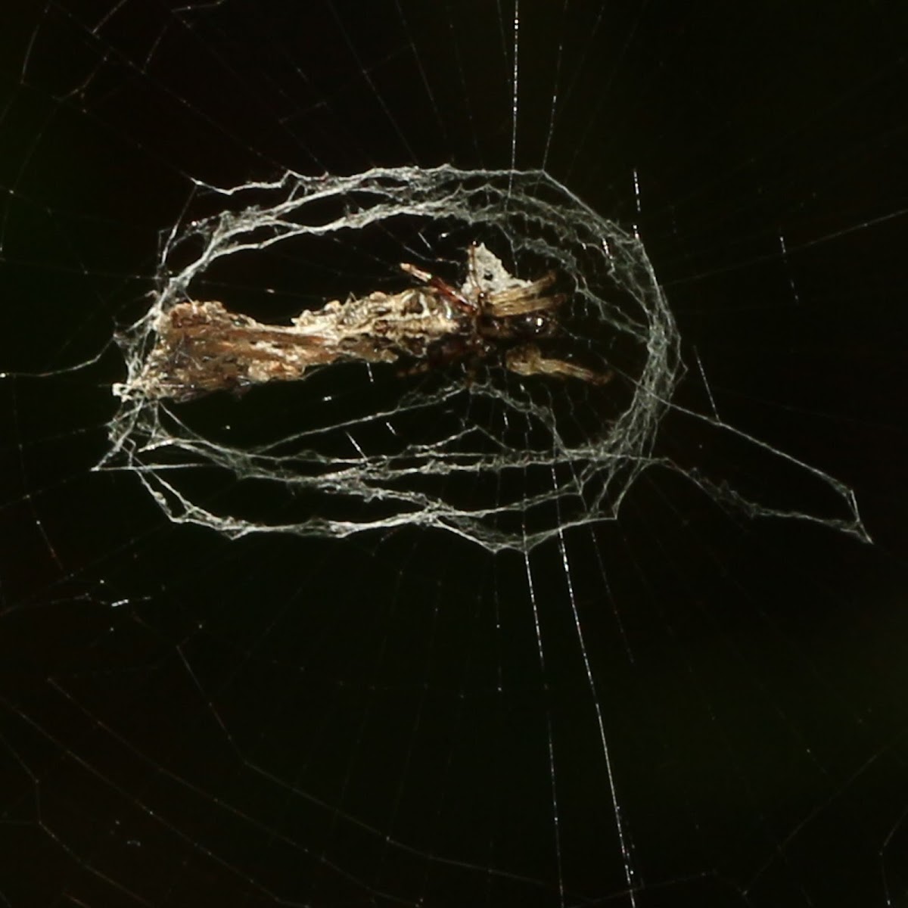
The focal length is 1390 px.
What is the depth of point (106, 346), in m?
0.052
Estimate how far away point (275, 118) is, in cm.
5.1
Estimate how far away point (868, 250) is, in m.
0.059
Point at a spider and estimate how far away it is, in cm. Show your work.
Pixel: (362, 334)
Edges: (114, 389), (554, 312)
Span in the image = sqrt((554 - 114)^2 + (389 - 312)^2) = 447 px
Real span: about 1.7 cm
Depth = focal length * real span / span in the image = 1390 * 1.7 / 447 = 5.3 cm
